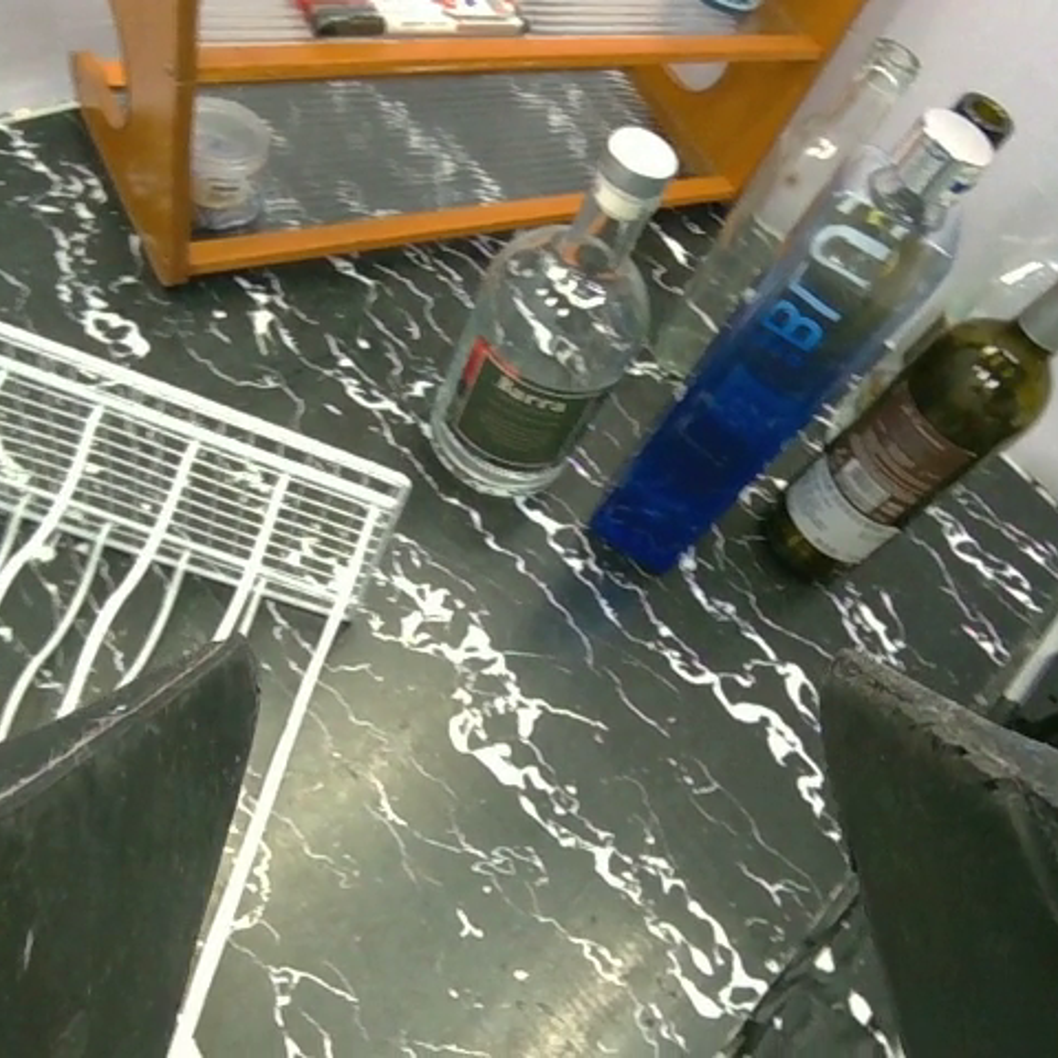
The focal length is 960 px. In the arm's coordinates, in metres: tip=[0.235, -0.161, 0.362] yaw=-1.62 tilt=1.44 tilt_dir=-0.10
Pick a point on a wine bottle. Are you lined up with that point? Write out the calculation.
Wine bottle: at (856, 274)
Spot straight below the gripper: (260, 961)
Error right in the picture ≈ 0.185 m
Error up in the picture ≈ 0.251 m
Picture right, in the arm's axes = (cos(yaw), sin(yaw)) = (cos(-1.62), sin(-1.62)) = (-0.049, -0.999)
Picture up, in the arm's axes = (-sin(yaw), cos(yaw)) = (0.999, -0.049)
Move = error right × picture right + error up × picture up = 0.185 × (-0.049, -0.999) + 0.251 × (0.999, -0.049) = (0.242, -0.197) m
Goal = tip + move = (0.235, -0.161) + (0.242, -0.197) = (0.477, -0.358) m
Distance to move = √(0.242² + (-0.197)²) = 0.312 m
Lined up (within 0.02 m)? 0.312 ≥ 0.02, so no
